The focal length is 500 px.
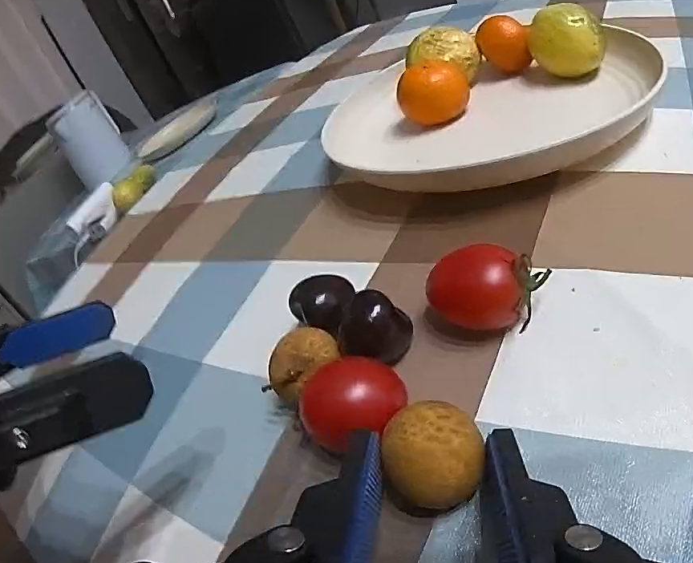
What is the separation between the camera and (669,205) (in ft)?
0.563

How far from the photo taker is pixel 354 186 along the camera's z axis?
28.7cm

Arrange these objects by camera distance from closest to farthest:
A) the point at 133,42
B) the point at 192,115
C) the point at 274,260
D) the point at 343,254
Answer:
the point at 343,254
the point at 274,260
the point at 192,115
the point at 133,42

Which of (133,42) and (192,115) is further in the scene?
(133,42)

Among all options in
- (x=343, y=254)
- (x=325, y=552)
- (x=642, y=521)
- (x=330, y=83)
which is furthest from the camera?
(x=330, y=83)

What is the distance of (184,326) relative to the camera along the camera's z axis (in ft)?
0.856

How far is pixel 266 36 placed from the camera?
2.448 m

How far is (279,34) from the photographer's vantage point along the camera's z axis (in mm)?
2399

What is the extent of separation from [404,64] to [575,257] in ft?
0.761

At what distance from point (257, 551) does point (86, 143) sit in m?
1.311

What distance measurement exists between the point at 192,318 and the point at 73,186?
134.3 centimetres

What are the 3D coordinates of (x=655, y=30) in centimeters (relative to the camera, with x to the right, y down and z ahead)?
(24.1, -21.7, 30.9)

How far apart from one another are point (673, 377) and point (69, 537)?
0.262 metres

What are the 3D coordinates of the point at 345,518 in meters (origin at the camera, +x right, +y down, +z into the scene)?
(-0.001, 0.043, 0.084)

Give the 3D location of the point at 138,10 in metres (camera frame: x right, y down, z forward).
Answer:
(-1.436, -1.779, 2.688)

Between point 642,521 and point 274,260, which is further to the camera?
point 274,260

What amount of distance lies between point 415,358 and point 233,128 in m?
0.417

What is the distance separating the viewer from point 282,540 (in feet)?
0.247

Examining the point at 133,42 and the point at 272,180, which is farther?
the point at 133,42

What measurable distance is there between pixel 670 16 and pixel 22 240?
1.482m

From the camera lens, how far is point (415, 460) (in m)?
0.112

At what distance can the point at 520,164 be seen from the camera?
0.645 feet

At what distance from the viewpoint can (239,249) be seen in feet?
0.964
